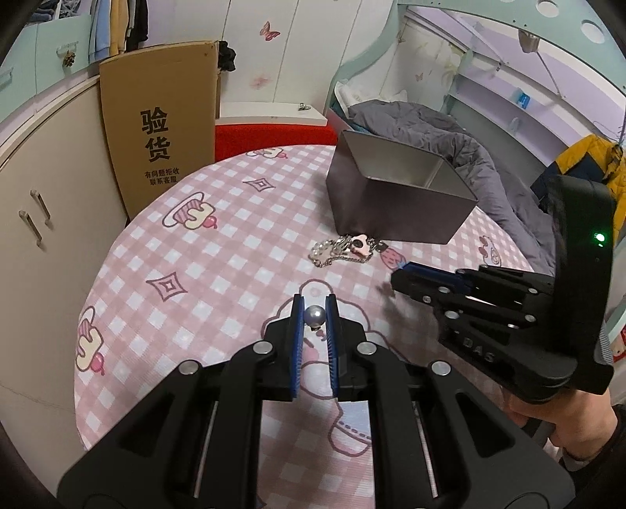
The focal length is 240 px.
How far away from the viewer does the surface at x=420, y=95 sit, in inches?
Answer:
63.9 in
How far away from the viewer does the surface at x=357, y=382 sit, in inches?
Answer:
2.6 in
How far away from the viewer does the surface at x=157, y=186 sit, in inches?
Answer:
32.7 in
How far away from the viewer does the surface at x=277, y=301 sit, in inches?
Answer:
6.5 in
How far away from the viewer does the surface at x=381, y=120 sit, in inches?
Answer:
48.0 in
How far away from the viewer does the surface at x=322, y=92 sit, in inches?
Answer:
56.6 in
